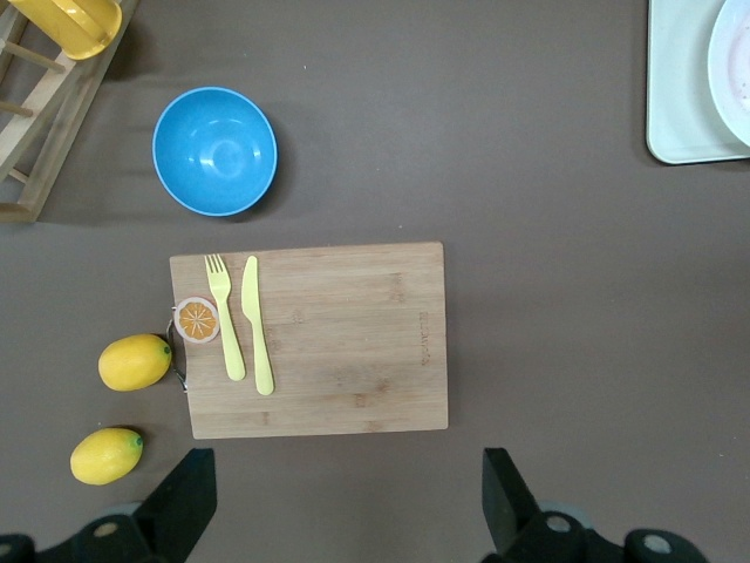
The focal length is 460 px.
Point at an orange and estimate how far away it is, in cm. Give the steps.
Location: (196, 316)
Edge pixels: (196, 297), (196, 343)
Apparent size = 343 − 297 = 46 px
Actual size ≈ 5.7 cm
Distance = focal length × actual size / apparent size = 460 × 5.7 / 46 = 57.0 cm
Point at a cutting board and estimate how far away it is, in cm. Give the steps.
Location: (353, 313)
Edge pixels: (185, 347), (444, 335)
Apparent size = √((444 − 185)² + (347 − 335)²) = 259 px
Actual size ≈ 32.1 cm
Distance = focal length × actual size / apparent size = 460 × 32.1 / 259 = 57.0 cm
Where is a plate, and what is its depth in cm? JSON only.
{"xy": [730, 35], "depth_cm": 51.1}
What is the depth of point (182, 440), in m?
0.60
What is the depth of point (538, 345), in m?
0.57
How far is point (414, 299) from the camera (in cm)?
55.1
